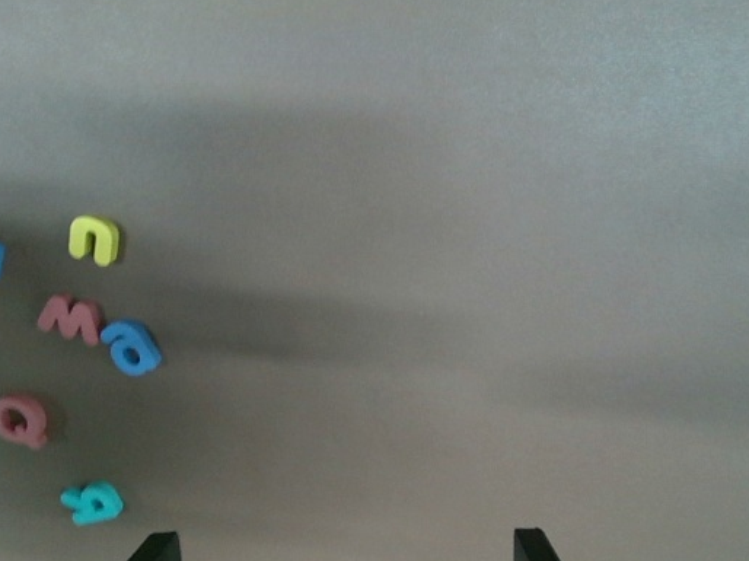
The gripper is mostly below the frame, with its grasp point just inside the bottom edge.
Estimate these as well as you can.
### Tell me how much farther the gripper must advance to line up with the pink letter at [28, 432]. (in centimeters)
About 18.7 cm, forward only.

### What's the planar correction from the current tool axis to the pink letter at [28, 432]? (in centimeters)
Go 21.2 cm left and 2.4 cm down.

